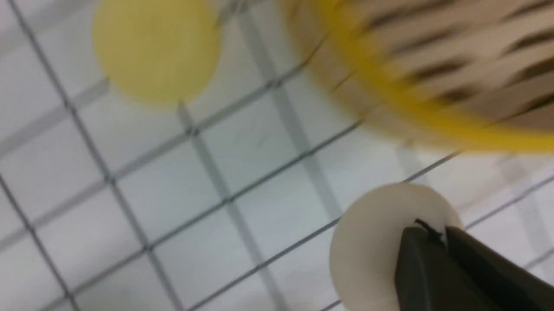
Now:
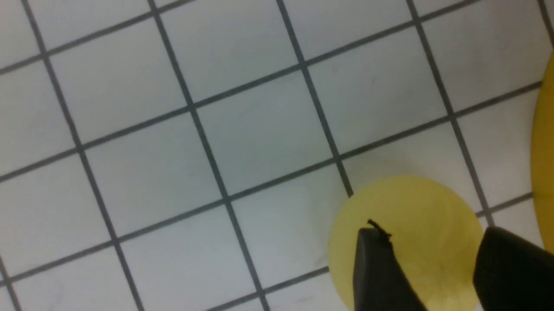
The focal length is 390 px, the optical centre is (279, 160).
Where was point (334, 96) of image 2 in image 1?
out of view
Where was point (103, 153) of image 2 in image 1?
out of view
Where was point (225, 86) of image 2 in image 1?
out of view
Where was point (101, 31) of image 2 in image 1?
out of view
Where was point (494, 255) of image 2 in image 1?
on the gripper
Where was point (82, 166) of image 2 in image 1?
out of view
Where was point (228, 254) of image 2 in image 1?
[37, 73]
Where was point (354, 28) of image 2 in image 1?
out of view
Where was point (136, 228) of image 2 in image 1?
out of view
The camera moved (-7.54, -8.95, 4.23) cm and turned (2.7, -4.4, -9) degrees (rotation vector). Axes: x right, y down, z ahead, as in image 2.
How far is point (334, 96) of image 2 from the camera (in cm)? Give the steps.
Match in image 1: out of view, so can't triangulate
Depth by eye ≈ 16.0 cm
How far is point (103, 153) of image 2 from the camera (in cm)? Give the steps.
Match in image 1: out of view, so can't triangulate
Depth by eye ≈ 16.2 cm
